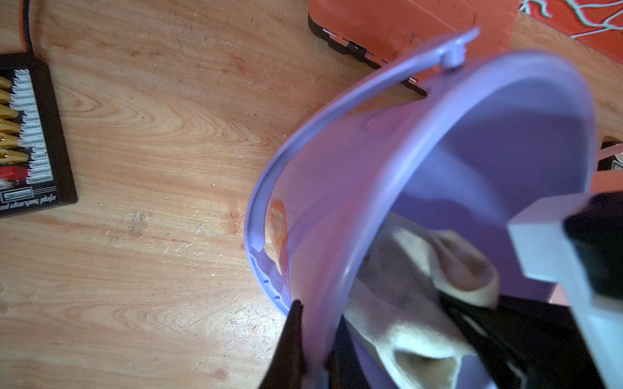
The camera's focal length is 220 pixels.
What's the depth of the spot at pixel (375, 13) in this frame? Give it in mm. Approximately 254 mm.
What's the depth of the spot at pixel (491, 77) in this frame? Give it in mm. Approximately 62 mm.
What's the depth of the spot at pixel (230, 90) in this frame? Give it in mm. Approximately 272 mm.
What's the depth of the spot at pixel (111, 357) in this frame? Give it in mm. Approximately 236 mm.
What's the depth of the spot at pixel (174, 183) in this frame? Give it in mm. Approximately 255 mm.
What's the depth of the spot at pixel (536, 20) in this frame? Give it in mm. Approximately 375 mm.
